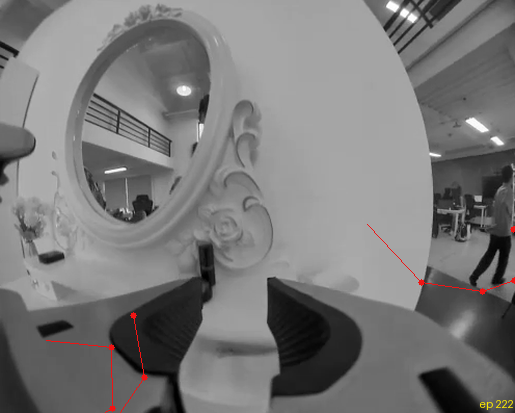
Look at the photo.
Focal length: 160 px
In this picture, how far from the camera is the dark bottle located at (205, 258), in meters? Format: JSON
{"value_m": 0.246}

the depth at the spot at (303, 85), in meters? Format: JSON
{"value_m": 0.312}

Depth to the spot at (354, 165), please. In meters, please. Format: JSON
{"value_m": 0.343}

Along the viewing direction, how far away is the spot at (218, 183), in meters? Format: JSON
{"value_m": 0.272}

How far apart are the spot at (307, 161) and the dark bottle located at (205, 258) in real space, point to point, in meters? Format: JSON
{"value_m": 0.279}

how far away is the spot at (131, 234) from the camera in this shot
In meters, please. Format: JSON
{"value_m": 0.261}

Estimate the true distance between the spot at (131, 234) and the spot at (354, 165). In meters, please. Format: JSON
{"value_m": 0.523}

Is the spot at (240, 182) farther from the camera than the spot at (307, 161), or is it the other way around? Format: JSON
{"value": "spot at (307, 161)"}

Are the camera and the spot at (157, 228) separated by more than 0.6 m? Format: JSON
{"value": false}

